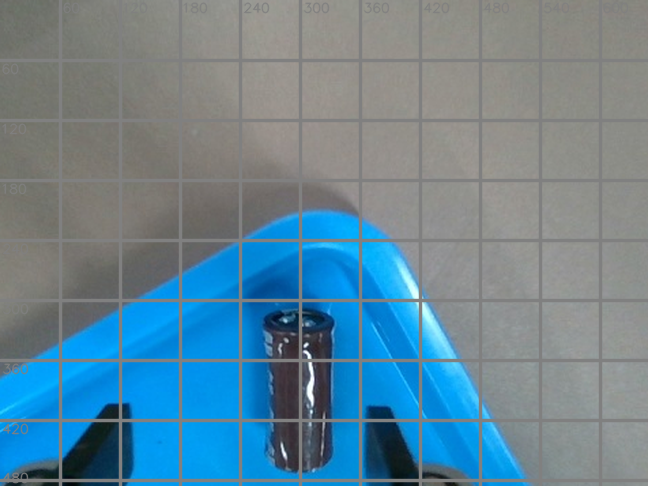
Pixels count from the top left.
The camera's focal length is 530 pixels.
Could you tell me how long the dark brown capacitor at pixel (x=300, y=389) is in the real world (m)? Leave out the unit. 0.067
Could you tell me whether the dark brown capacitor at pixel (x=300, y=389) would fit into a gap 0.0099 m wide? no
